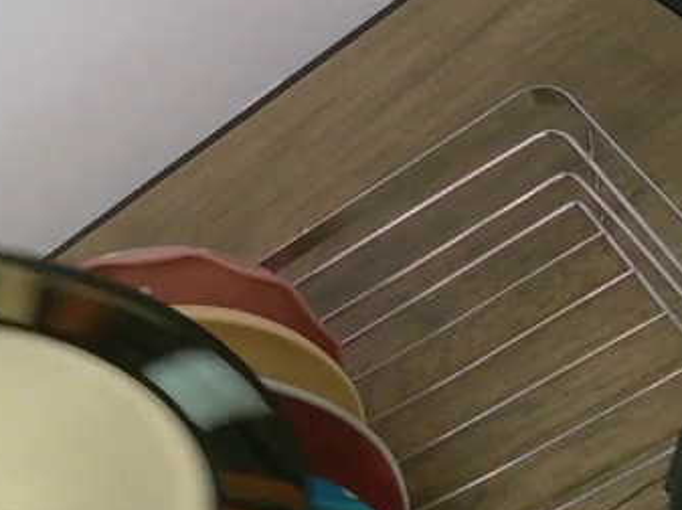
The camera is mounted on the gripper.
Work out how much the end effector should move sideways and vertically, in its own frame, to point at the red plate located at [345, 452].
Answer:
Shift 19 millimeters right and 167 millimeters down.
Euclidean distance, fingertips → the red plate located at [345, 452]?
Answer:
Estimated at 249 millimeters.
